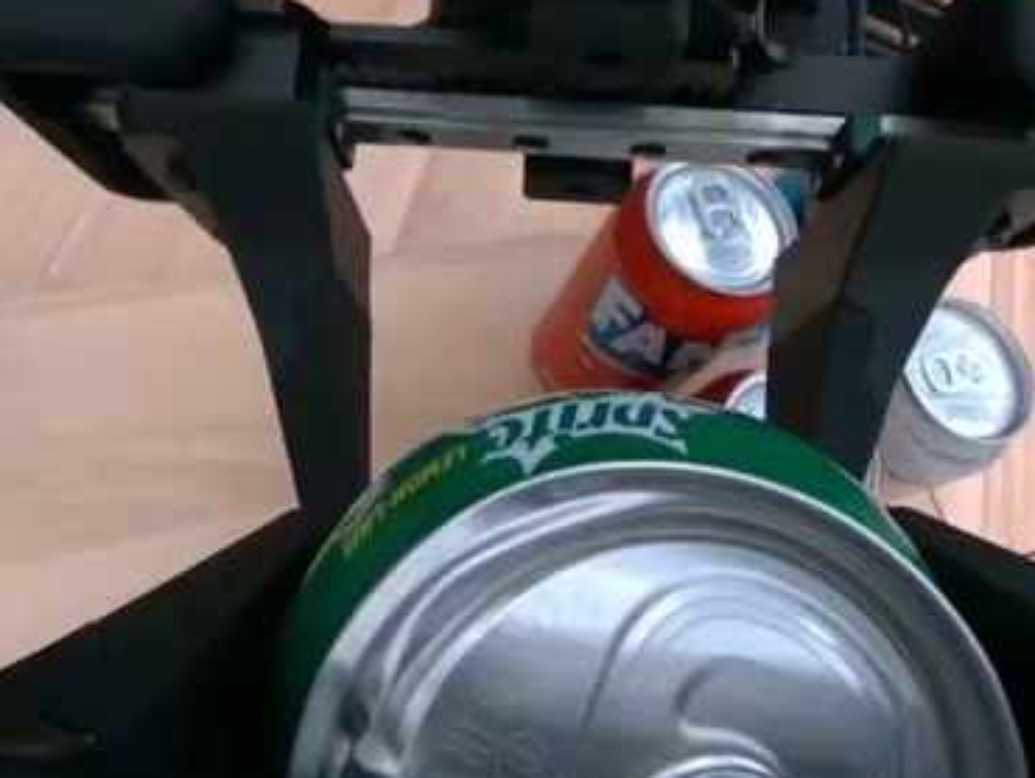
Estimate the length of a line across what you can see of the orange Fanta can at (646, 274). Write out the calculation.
Actual size: about 5.8 cm
Edge pixels: (597, 240), (737, 338)
Size in pixels = sqrt((737 - 597)^2 + (338 - 240)^2) = 171 px
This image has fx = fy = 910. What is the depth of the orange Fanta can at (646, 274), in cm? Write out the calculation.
Depth = focal length * actual size / size in pixels = 910 * 5.8 / 171 = 30.9 cm
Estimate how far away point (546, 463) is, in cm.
7.2
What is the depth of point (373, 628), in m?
0.069
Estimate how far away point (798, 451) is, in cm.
7.9
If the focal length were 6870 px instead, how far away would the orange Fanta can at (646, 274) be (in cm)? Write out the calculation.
Depth = focal length * actual size / size in pixels = 6870 * 5.8 / 171 = 233.0 cm
